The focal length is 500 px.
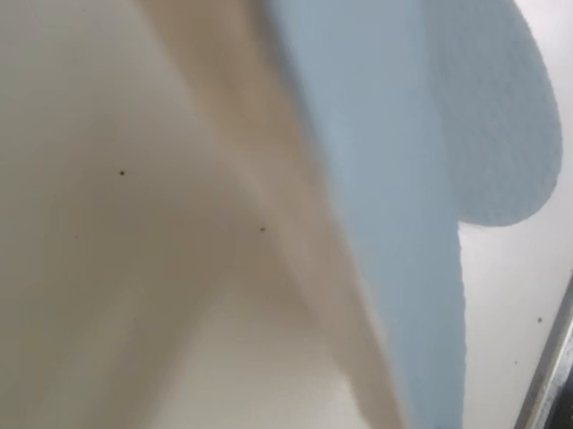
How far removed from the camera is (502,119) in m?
0.183

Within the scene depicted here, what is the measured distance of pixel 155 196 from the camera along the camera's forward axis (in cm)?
18.1

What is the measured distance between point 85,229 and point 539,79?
169mm

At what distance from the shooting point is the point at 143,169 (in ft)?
0.588

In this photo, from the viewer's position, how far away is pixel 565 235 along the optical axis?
19.4 cm

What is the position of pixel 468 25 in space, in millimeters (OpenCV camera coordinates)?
(70, -69, 179)

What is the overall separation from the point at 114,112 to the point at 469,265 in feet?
0.445

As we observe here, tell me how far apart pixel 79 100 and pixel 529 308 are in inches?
7.04

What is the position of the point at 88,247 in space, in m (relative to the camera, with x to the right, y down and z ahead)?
(-0.057, 0.009, 0.182)

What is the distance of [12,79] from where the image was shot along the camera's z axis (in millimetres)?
174

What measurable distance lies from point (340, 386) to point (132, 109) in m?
0.115

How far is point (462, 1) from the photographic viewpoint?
0.178 meters

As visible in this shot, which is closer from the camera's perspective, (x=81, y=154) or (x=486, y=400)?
(x=81, y=154)

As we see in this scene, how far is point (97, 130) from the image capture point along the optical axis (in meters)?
0.177

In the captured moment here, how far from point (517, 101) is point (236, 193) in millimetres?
111

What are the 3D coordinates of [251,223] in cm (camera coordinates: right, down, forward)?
(-1.0, 0.2, 18.4)

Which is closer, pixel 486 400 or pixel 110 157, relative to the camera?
pixel 110 157

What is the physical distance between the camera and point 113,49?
6.85 inches

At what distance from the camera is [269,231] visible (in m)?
0.185

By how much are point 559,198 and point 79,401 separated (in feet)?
0.610

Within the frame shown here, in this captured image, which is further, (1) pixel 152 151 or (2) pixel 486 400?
(2) pixel 486 400
